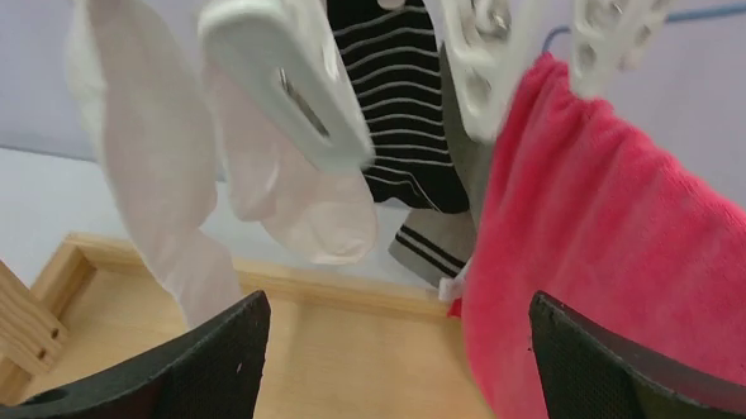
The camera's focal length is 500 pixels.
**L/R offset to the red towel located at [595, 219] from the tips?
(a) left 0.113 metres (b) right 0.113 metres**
b

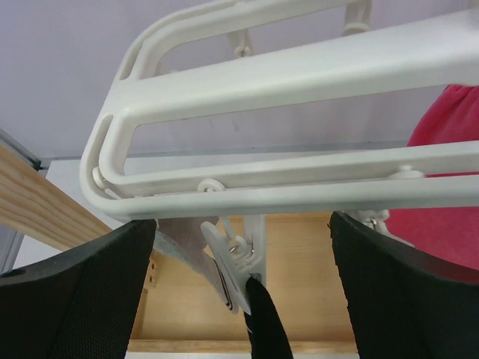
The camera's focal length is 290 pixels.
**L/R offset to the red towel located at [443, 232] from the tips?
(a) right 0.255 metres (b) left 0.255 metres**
a

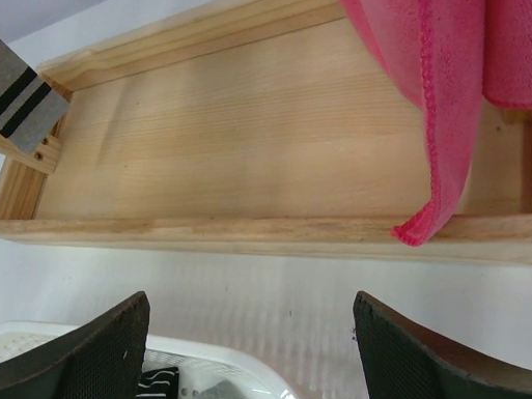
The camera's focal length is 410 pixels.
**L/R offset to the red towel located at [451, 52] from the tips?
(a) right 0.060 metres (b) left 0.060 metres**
a

